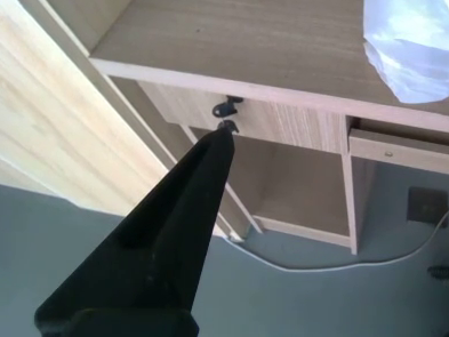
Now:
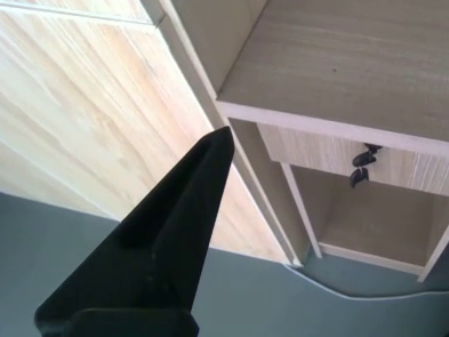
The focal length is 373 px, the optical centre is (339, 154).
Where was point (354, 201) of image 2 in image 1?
[290, 177]
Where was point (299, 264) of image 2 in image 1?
[239, 238]
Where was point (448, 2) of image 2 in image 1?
out of view
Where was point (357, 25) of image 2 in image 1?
out of view
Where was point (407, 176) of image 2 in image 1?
[277, 130]
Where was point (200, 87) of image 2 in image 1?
[68, 43]
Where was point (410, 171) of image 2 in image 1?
[278, 125]
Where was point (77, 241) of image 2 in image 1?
[29, 220]
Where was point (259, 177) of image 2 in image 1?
[163, 140]
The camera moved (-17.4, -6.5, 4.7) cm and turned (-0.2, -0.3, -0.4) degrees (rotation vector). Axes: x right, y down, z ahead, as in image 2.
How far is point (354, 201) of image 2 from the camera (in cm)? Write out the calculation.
Same point in image 1: (290, 177)
Lens distortion: small
With the camera's turn undone = (290, 177) rotated by (0.2, 0.3, 0.4) degrees = (292, 175)
Shift in x = 292 - 354 = -62 px
Pixels from centre = 292 - 339 = -47 px
Depth = (focal length · move right - pixels from centre · move ahead) / shift = (373 · (-17.4) - (-47) · 4.7) / (-62) = (-6490.2 - (-220.9)) / (-62) = -6269.3 / (-62) = 101.1 cm
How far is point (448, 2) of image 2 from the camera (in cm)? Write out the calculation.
Same point in image 1: out of view, so can't triangulate
Depth by eye ≈ 48.8 cm
